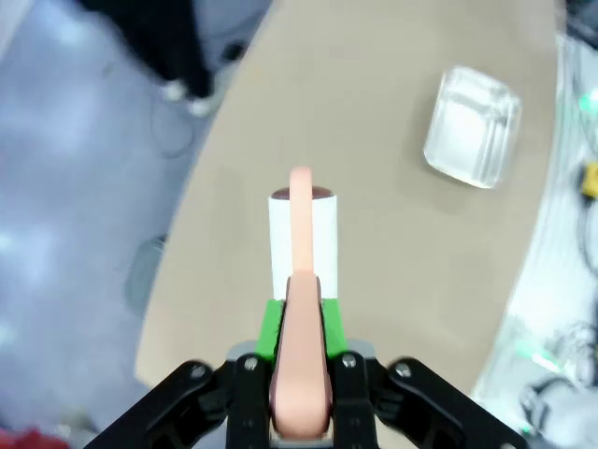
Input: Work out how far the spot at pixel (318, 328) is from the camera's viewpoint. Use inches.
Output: 4.8 inches from the camera.
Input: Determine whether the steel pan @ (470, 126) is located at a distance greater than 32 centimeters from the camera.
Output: yes
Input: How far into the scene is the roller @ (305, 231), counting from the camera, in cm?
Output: 16.7 centimeters from the camera.
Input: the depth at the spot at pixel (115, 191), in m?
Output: 1.510 meters.
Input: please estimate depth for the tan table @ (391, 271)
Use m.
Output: Roughly 0.518 meters.
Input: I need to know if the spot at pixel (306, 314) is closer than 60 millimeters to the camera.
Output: no
